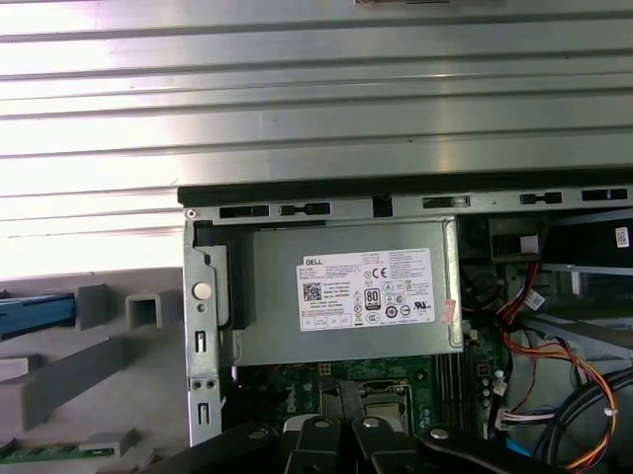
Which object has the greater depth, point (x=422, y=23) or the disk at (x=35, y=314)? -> point (x=422, y=23)
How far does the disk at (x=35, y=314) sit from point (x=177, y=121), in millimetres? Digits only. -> 211
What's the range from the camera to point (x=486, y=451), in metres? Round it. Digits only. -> 0.09
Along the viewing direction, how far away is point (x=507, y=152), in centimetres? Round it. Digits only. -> 39
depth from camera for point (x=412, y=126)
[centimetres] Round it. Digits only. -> 39
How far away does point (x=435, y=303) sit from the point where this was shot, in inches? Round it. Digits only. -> 9
